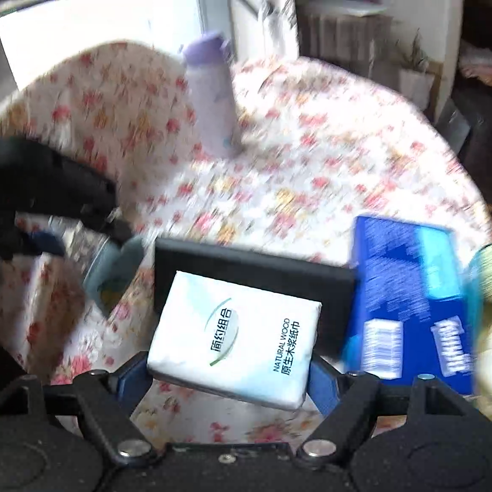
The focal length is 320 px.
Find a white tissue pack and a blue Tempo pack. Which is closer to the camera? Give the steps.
White tissue pack: pixel (224, 338), depth ≈ 12.4 cm
Blue Tempo pack: pixel (408, 329), depth ≈ 18.0 cm
Comparison: 12.4 < 18.0
Closer: white tissue pack
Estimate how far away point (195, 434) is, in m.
0.214
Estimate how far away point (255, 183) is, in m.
0.388
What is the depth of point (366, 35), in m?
0.634
